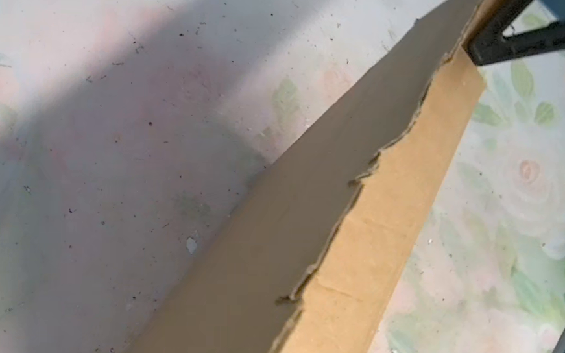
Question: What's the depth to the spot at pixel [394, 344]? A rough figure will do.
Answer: I'd say 16 in.

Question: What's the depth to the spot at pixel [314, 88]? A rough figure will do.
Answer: I'd say 19 in.

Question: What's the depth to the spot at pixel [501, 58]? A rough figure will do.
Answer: I'd say 11 in.

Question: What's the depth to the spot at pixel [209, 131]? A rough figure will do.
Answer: I'd say 16 in.

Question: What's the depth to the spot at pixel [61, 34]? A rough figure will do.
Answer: I'd say 15 in.

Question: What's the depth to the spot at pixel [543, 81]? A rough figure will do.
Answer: I'd say 24 in.

